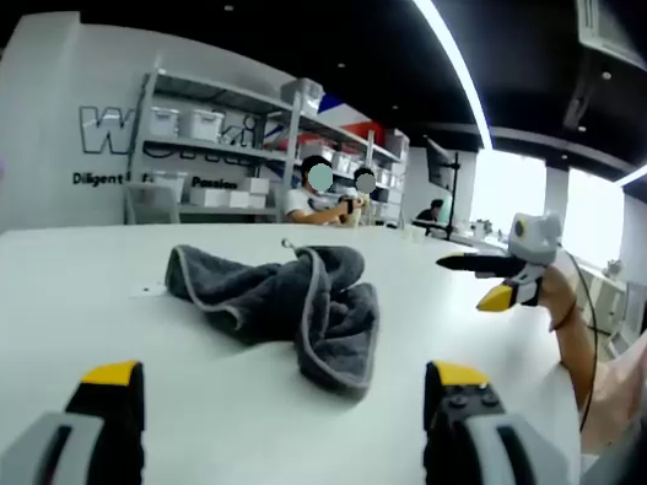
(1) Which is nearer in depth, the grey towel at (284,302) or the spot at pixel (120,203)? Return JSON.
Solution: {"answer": "grey towel at (284,302)"}
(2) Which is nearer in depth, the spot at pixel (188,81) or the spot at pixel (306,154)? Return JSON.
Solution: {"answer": "spot at pixel (188,81)"}
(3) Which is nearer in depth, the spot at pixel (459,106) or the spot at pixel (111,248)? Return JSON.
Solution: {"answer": "spot at pixel (111,248)"}
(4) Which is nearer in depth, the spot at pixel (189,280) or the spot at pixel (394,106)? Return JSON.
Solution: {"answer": "spot at pixel (189,280)"}
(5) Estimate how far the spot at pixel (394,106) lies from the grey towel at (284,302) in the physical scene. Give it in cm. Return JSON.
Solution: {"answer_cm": 506}
